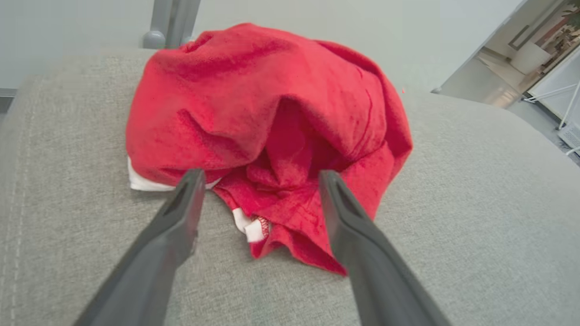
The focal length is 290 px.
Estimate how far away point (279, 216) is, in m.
0.17
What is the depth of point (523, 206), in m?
0.33
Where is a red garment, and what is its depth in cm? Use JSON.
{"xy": [258, 107], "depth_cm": 14.2}
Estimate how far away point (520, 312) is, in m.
0.21
